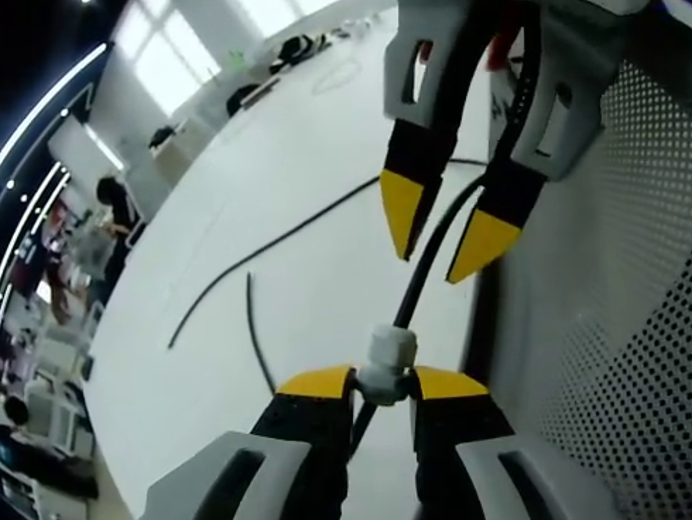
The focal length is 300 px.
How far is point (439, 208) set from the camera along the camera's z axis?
1.072 feet

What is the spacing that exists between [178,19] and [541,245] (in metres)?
3.48

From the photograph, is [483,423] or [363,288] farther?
[363,288]

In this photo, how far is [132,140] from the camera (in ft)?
10.47

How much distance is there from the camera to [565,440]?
0.15m

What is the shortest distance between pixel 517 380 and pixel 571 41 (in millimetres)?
227

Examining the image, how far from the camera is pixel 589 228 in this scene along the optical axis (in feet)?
0.70

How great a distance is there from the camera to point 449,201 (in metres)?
0.33

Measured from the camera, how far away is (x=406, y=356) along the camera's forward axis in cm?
11.3

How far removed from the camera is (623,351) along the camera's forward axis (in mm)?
148

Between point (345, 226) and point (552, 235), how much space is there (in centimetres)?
25.3

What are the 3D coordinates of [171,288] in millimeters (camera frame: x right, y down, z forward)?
(-385, 71, 577)

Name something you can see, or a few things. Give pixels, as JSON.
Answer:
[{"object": "black cable", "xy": [421, 277]}, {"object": "white mesh chair", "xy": [658, 317]}, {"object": "small white cable gland", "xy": [389, 362]}]

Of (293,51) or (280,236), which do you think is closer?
(280,236)

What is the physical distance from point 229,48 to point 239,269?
2801 millimetres

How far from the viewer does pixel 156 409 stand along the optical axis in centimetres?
40.1

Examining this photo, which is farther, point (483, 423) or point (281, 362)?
point (281, 362)

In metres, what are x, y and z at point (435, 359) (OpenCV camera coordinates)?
(0.075, 0.088, 0.241)
